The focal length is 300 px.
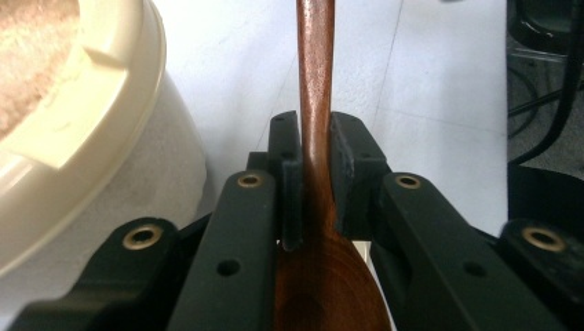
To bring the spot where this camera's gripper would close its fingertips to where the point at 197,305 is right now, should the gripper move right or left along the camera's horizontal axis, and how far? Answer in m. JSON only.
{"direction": "left", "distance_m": 0.020}

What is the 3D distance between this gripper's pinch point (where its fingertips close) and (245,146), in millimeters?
162

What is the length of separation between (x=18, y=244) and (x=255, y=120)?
20.0 cm

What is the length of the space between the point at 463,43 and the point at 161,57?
0.296 m

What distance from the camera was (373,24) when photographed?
0.322 metres

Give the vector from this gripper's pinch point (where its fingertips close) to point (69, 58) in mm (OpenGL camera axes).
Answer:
(-88, 36, -4)

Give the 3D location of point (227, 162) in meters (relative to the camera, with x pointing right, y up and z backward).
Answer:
(-0.055, 0.003, -0.257)

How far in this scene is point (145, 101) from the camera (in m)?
0.117

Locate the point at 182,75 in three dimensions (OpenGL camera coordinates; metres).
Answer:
(-0.113, 0.093, -0.307)

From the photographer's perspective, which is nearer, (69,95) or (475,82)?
(69,95)

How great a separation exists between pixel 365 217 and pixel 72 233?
4.58 inches

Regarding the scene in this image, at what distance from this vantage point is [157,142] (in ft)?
0.491

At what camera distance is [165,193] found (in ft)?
0.550

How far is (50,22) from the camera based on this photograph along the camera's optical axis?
14.9 cm

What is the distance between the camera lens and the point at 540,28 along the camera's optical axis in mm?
653

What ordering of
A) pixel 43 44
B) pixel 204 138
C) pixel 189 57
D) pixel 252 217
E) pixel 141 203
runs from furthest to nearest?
pixel 189 57 > pixel 204 138 > pixel 141 203 > pixel 43 44 > pixel 252 217

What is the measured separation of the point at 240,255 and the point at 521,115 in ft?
3.826

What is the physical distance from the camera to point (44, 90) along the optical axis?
105mm

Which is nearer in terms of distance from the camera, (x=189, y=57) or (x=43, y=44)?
(x=43, y=44)

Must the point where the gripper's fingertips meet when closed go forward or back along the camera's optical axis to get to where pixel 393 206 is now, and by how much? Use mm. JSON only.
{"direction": "back", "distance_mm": 34}

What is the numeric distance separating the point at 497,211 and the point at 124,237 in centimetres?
24.5

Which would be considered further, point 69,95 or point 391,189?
point 69,95

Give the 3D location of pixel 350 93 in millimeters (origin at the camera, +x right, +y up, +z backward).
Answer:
(55, 68, -281)

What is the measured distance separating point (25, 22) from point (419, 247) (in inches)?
8.37

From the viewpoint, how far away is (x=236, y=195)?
76 mm

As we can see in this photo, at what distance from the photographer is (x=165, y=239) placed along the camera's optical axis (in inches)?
2.55

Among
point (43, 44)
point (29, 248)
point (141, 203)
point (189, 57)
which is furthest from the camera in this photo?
point (189, 57)
